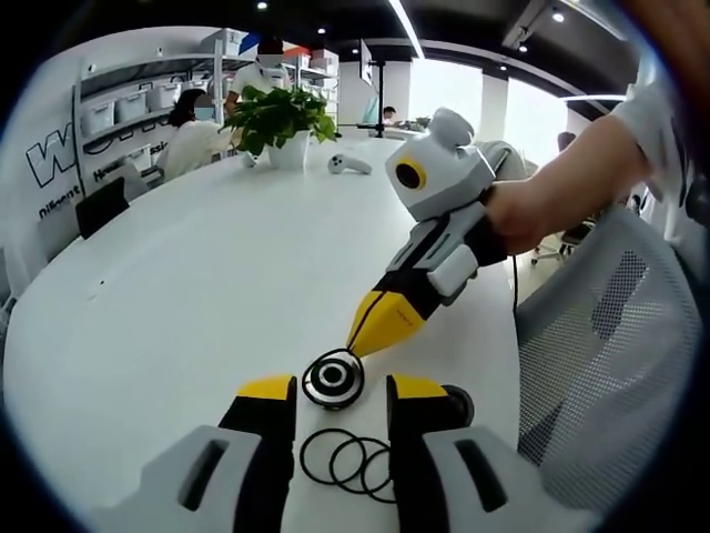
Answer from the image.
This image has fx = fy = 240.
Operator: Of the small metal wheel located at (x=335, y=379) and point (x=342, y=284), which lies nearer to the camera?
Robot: small metal wheel located at (x=335, y=379)
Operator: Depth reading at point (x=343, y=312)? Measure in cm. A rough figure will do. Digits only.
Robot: 23
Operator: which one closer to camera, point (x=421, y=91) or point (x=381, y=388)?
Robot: point (x=381, y=388)
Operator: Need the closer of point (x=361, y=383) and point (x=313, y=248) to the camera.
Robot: point (x=361, y=383)
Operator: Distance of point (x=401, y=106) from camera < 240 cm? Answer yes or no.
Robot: No.
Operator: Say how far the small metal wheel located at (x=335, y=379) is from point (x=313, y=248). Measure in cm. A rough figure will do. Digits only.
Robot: 20
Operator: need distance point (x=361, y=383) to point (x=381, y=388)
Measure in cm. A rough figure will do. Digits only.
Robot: 2
